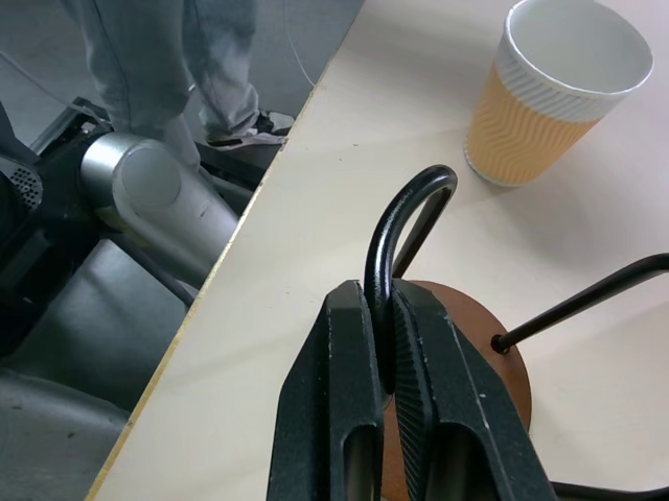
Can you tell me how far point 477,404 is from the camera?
62 millimetres

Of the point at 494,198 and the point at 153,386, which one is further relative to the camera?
the point at 494,198

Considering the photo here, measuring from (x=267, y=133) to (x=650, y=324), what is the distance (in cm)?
111.2

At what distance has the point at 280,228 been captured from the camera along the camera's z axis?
242mm

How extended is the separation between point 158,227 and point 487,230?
28.0cm

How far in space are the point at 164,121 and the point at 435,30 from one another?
65.5 centimetres

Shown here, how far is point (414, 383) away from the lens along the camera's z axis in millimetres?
68

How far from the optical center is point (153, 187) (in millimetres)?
364

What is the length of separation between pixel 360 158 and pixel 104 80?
26.80 inches

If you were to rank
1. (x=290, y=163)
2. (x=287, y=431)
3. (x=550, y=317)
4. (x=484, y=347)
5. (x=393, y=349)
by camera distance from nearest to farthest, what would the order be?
(x=287, y=431) → (x=393, y=349) → (x=550, y=317) → (x=484, y=347) → (x=290, y=163)

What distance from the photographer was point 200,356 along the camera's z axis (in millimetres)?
206

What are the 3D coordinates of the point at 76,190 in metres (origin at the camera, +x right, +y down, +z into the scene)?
(-0.212, -0.053, 0.341)

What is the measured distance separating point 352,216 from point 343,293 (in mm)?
171

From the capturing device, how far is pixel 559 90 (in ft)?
0.643

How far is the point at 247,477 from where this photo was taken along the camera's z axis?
18.6cm

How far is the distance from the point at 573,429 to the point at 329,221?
16.8cm

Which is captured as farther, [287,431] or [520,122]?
[520,122]

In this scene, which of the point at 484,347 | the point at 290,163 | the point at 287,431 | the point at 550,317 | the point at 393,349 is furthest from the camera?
the point at 290,163

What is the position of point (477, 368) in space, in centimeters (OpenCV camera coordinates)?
(2.4, 1.9, 6.7)

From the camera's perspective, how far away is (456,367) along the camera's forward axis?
0.218 feet

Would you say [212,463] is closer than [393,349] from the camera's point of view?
No

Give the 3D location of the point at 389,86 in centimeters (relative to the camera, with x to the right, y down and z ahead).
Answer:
(4.3, -12.3, 30.3)

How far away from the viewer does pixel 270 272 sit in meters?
0.229
